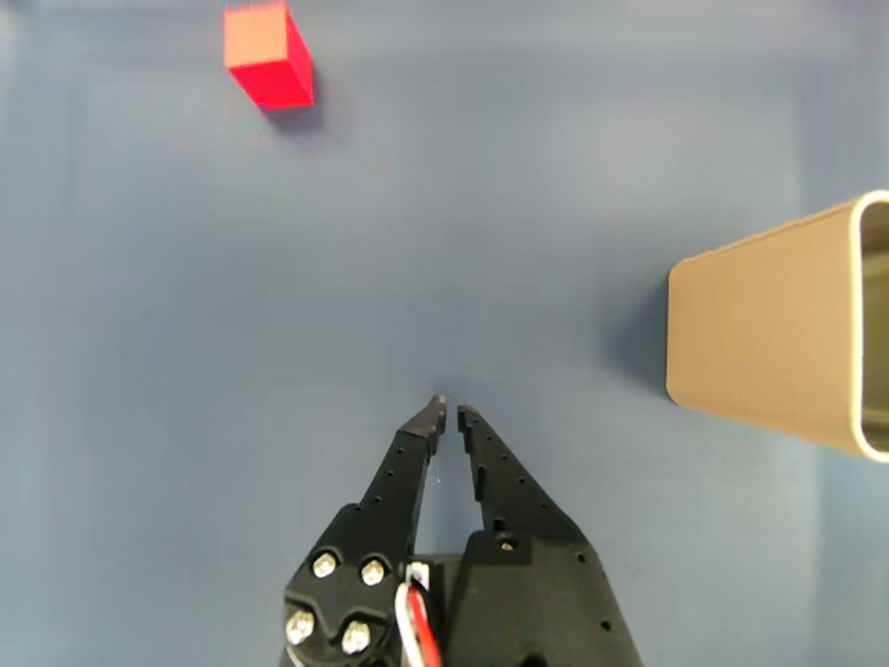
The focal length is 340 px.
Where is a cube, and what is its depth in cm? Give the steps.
Pixel: (267, 57)
Edges: (225, 60), (308, 52)
Size in pixels = sqrt((308 - 225)^2 + (60 - 52)^2) = 83 px
True size ≈ 3.8 cm
Distance = focal length * true size / size in pixels = 340 * 3.8 / 83 = 15.6 cm
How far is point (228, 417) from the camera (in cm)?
17.0
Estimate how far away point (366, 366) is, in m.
0.168
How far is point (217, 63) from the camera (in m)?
0.174
